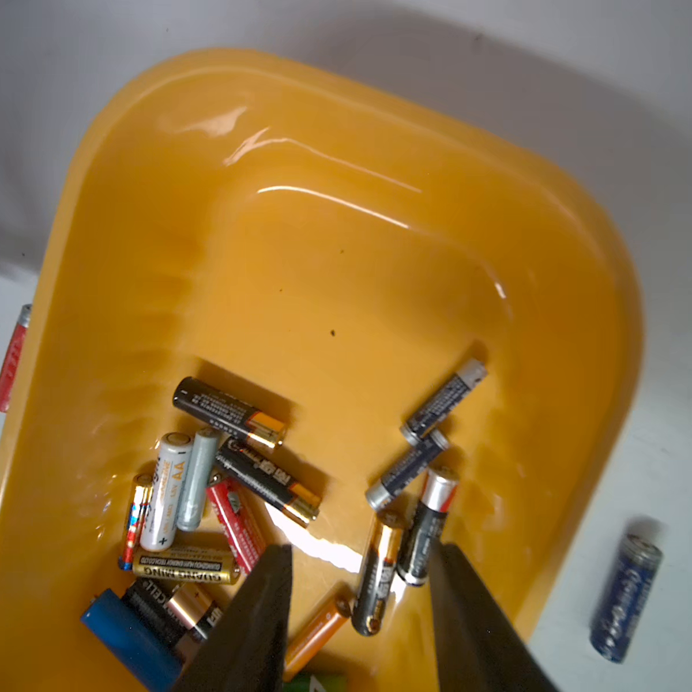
Query: Determine the lateral and vertical displacement of the end effector required to align it with the blue battery located at column 625, row 595 in the gripper's own frame. No need to be exact.
Result: Right 111mm and down 70mm
Query: Advance the TCP 20mm along its approach direction: would it remain short of the blue battery located at column 625, row 595? Answer yes or no.
Result: Yes
